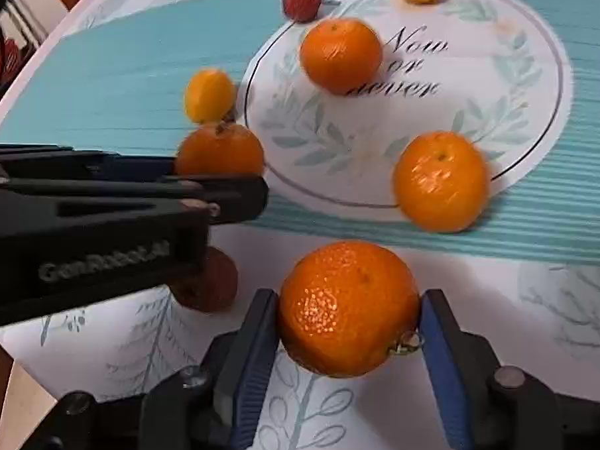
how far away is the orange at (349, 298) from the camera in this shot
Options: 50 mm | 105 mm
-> 105 mm
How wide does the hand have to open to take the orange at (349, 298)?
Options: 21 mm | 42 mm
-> 42 mm
